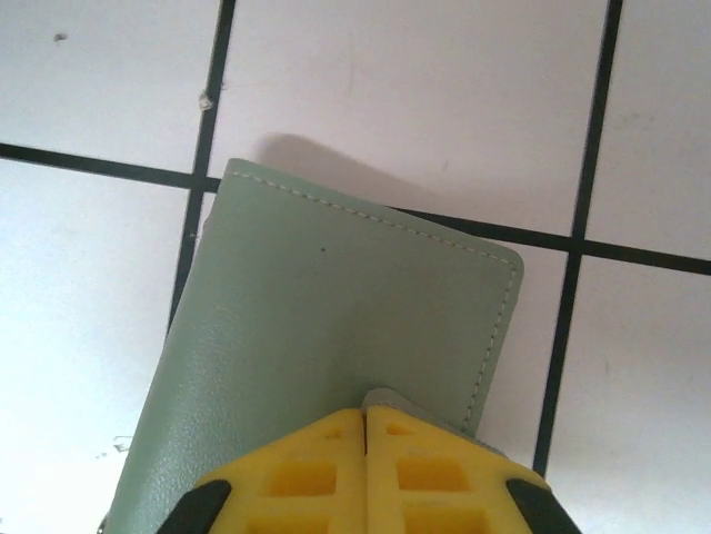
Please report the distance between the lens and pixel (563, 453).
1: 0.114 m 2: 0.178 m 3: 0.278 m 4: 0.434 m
1

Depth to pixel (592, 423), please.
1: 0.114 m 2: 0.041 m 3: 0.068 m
1

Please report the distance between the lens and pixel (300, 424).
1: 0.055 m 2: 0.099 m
2

